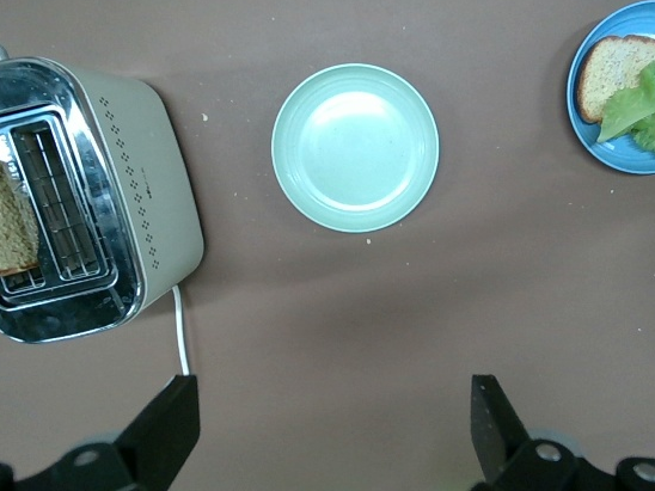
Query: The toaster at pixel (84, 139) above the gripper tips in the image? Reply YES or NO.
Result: YES.
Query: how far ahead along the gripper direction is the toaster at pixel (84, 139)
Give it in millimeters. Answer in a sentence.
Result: Looking down the gripper's axis, the fingertips are behind the toaster at pixel (84, 139) by 237 mm.
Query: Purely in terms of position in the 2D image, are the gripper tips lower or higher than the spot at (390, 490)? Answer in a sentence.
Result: The gripper tips are higher in the 2D image.
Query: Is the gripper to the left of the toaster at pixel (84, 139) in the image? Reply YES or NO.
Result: NO
